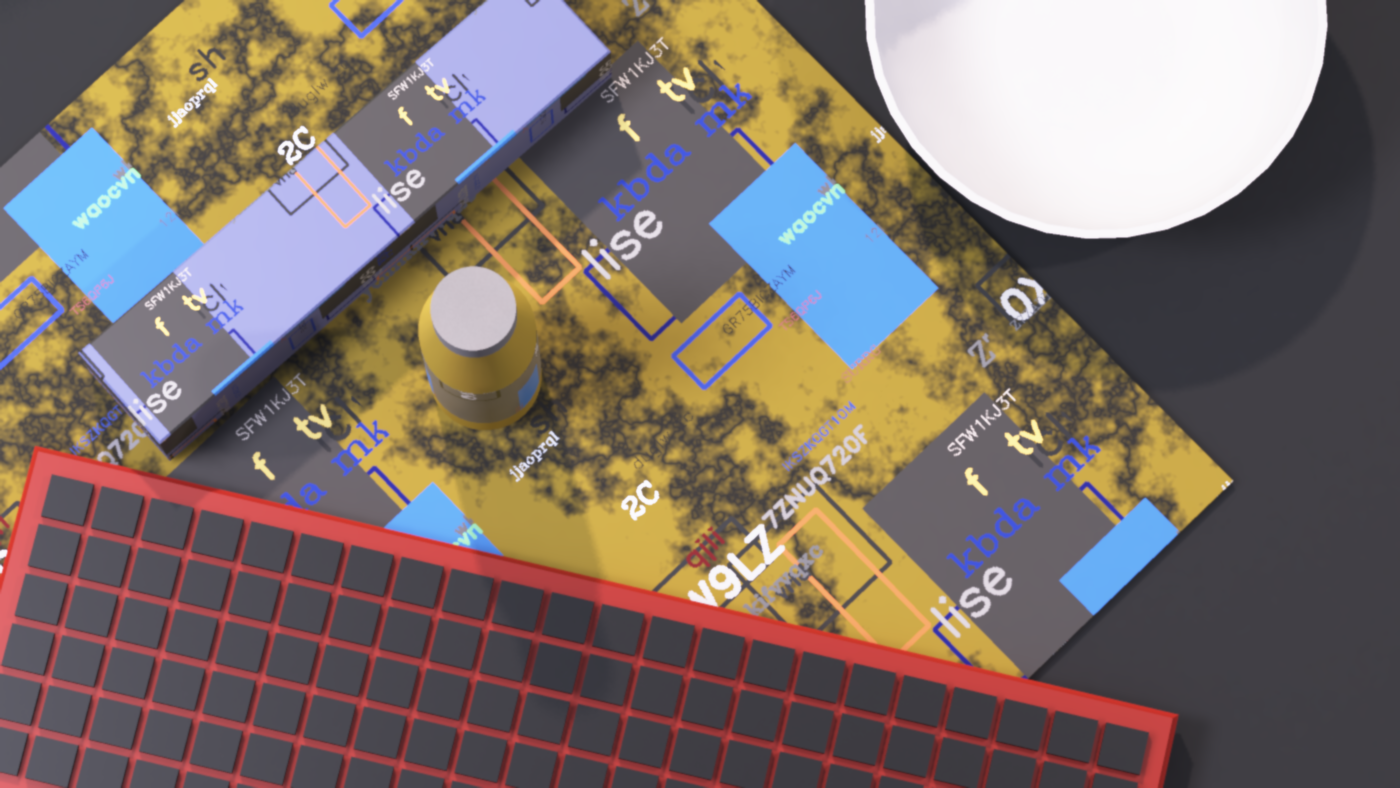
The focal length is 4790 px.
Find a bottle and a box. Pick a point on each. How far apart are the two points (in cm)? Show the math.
Bottle: pixel (480, 349), depth ≈ 167.2 cm
Box: pixel (345, 216), depth ≈ 176.7 cm
Offset across the image ≈ 7.4 cm
Depth offset = 176.7 - 167.2 = 9.5 cm
Straight-line distance = √(offset across the image² + depth offset²) = √(7.4² + 9.5²) = 12.0 cm
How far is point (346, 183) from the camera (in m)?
1.77
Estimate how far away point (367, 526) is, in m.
1.77
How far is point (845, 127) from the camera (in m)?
1.81
